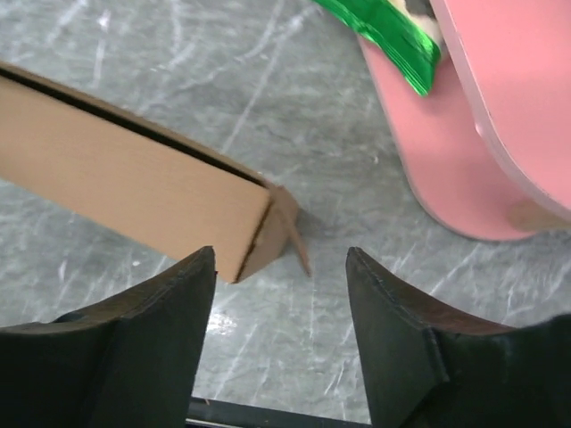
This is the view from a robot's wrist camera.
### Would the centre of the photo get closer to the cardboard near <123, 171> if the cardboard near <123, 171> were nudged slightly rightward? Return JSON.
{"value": "yes"}

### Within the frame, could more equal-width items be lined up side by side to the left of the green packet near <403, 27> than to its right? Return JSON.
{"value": "yes"}

